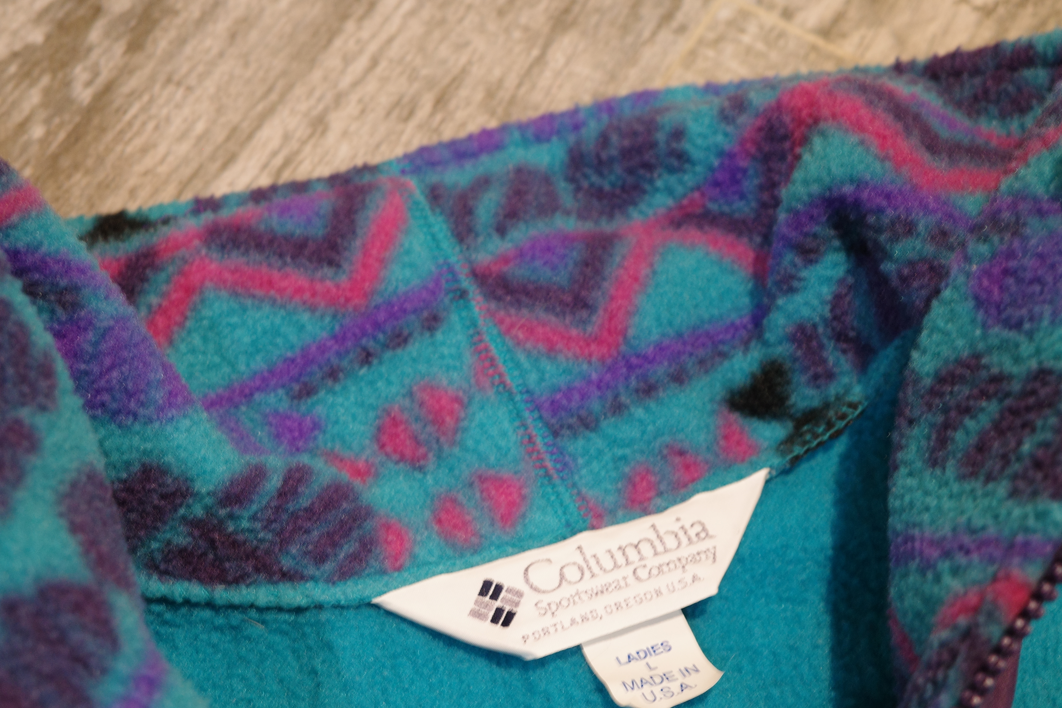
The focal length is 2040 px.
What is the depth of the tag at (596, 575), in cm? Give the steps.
Endpoints: (373, 602), (769, 472)
Real span ≈ 7.1 cm
Apparent span = √((769 - 373)² + (602 - 472)²) = 417 px
Depth = focal length · real span / apparent span = 2040 · 7.1 / 417 = 34.7 cm
